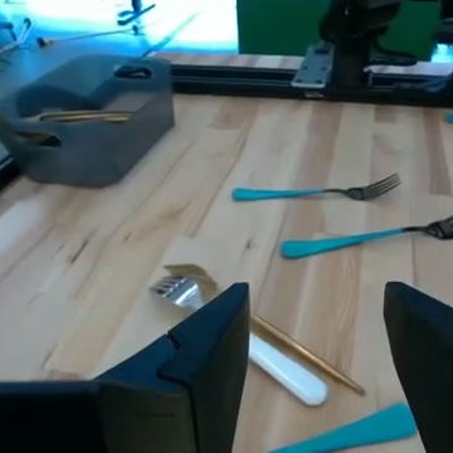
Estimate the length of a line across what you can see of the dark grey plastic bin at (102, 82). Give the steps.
Actual size ≈ 21.2 cm
Opposite edges: (17, 163), (170, 78)
Size in pixels = √((170 - 17)² + (163 - 78)²) = 175 px
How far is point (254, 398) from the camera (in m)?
0.264
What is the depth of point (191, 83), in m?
0.634
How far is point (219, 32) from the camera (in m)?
3.257
